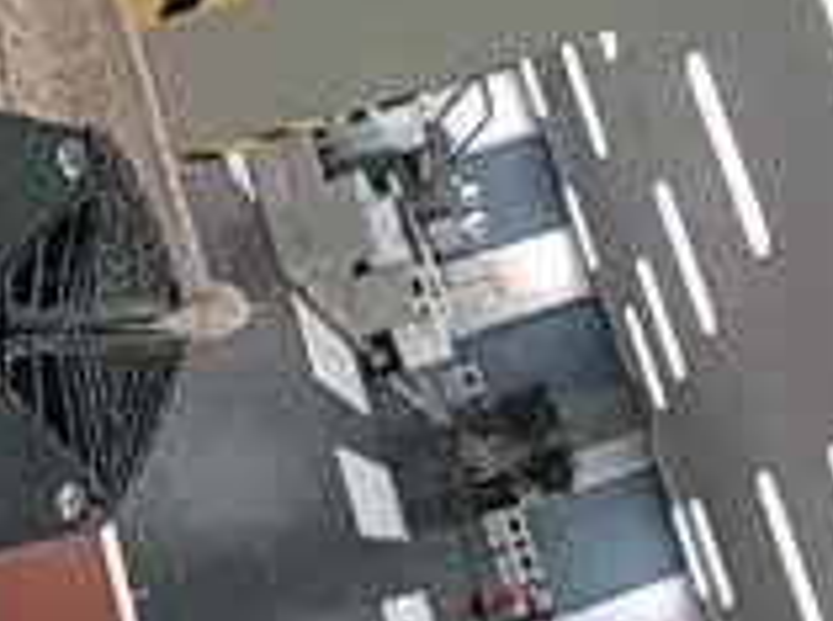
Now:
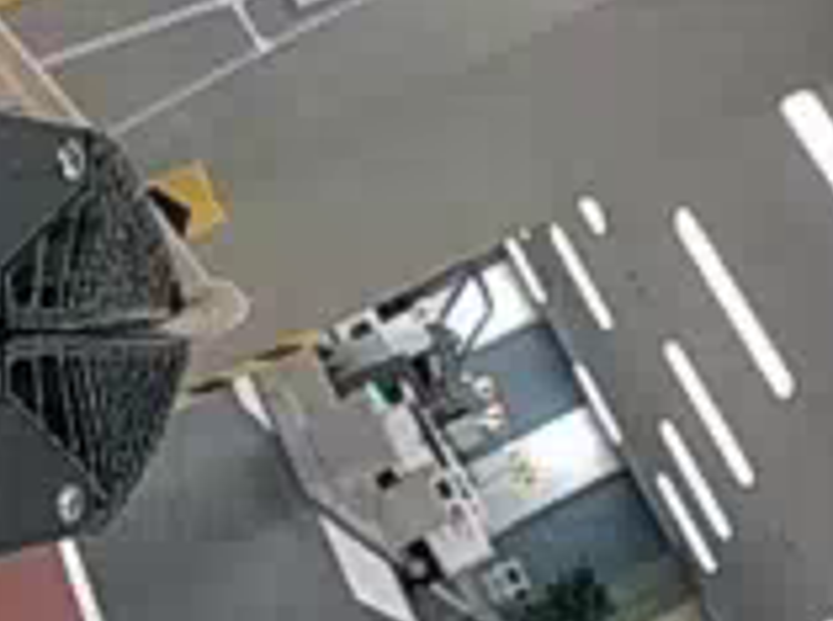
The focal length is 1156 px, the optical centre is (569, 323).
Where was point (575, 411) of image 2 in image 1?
[557, 231]
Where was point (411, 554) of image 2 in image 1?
[374, 344]
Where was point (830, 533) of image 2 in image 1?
[779, 393]
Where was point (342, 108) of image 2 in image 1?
out of view
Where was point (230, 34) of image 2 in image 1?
out of view
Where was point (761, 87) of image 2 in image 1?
out of view
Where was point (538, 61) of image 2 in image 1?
out of view
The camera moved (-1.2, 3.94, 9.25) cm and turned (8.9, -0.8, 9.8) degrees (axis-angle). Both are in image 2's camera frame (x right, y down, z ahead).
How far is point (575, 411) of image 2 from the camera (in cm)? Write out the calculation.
In image 1: (557, 231)
Lens distortion: small
With the camera's turn undone = (557, 231) rotated by (-8.9, 0.8, -9.8) degrees = (573, 412)
Shift in x = 573 - 575 = -2 px, too small to triangulate
Estimated depth ~ 1542.5 cm
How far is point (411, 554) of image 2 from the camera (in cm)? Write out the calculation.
In image 1: (374, 344)
Lens distortion: small
With the camera's turn undone = (374, 344) rotated by (-8.9, 0.8, -9.8) degrees = (409, 557)
Shift in y = 557 - 554 = 3 px, too small to triangulate
Estimated depth ~ 896.6 cm
